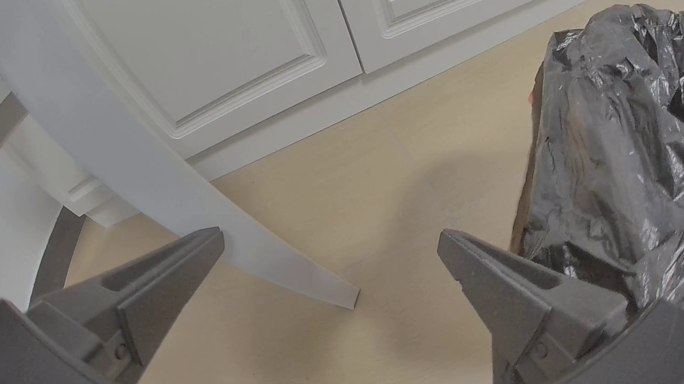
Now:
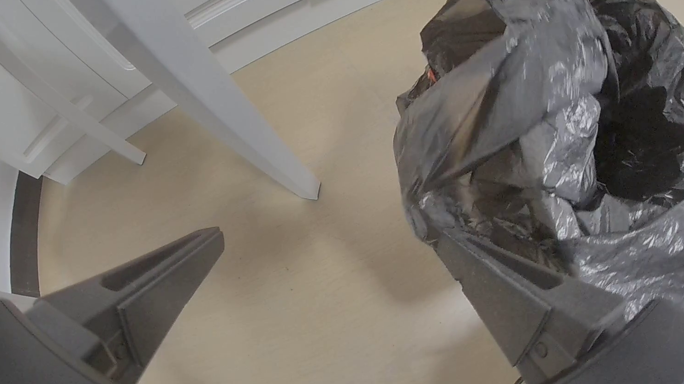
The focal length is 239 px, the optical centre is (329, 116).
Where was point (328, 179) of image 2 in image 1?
[369, 286]
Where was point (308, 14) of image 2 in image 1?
[360, 92]
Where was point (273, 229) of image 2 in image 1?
[300, 333]
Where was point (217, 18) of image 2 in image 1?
[264, 97]
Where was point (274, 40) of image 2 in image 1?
[324, 119]
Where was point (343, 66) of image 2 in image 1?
[396, 151]
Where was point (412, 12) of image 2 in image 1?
[473, 87]
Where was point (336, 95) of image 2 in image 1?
[387, 186]
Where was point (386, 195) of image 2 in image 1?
[436, 313]
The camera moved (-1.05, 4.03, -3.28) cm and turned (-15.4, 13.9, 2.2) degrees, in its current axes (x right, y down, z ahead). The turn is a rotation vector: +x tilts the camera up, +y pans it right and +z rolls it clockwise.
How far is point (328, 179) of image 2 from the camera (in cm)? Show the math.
Same point in image 1: (369, 286)
Lens distortion: too large to triangulate
Depth ~ 32.2 cm
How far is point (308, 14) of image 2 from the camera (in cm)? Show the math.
Same point in image 1: (360, 92)
Lens distortion: small
Without the rotation = (360, 92) rotated by (15.4, -13.9, -2.2) degrees = (299, 23)
Shift in x = 299 - 308 = -9 px, too small to triangulate
Depth ~ 44.5 cm
